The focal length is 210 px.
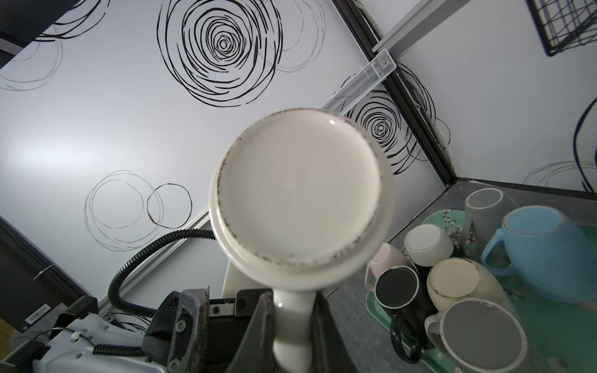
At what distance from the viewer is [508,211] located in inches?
13.25

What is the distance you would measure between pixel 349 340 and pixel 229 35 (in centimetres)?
74.7

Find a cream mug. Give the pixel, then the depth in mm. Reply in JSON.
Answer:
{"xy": [458, 284], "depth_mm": 293}

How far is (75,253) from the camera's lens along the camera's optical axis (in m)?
0.559

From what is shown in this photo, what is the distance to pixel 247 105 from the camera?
57.3 centimetres

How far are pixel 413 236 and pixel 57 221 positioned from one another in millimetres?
861

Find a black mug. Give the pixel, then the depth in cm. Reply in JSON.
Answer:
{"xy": [399, 287], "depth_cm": 35.2}

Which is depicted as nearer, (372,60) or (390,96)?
(372,60)

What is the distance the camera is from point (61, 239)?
0.551 m

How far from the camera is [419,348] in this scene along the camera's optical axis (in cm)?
33.4

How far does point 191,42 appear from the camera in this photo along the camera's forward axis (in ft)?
1.769

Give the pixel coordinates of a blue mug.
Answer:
[549,255]

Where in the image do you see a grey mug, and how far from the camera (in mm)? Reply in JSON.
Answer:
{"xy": [481, 332], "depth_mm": 226}

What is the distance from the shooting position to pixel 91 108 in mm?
525

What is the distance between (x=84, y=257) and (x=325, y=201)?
0.770 meters

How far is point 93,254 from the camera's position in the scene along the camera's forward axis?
0.565 meters

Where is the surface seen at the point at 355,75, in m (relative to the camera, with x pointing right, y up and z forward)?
(0.182, 0.295, 0.597)

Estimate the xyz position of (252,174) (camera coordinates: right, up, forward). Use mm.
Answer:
(-16, 4, 85)

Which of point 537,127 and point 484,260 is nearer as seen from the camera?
point 484,260

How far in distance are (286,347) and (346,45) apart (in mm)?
685

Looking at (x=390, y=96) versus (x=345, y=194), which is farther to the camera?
(x=390, y=96)
